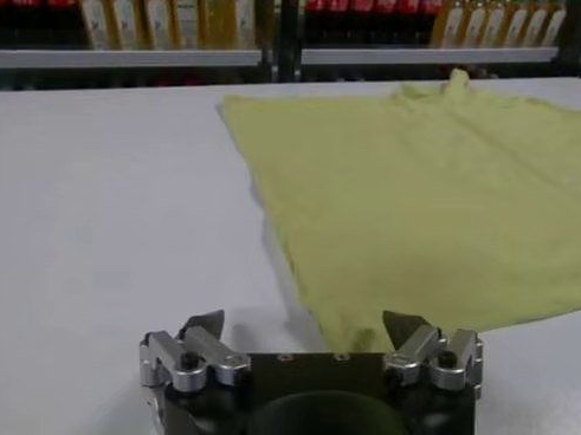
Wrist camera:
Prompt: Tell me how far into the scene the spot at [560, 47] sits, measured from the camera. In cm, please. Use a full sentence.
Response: The distance from the camera to the spot at [560, 47] is 128.5 centimeters.

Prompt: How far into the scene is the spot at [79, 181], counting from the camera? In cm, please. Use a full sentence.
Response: Along the camera's viewing axis, the spot at [79, 181] is 35.8 centimeters out.

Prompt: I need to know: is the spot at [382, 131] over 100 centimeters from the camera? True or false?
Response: false

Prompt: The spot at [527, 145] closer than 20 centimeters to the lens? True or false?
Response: false

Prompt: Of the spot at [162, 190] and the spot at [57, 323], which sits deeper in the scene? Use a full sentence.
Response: Of the spot at [162, 190] and the spot at [57, 323], the one sitting further away is the spot at [162, 190].

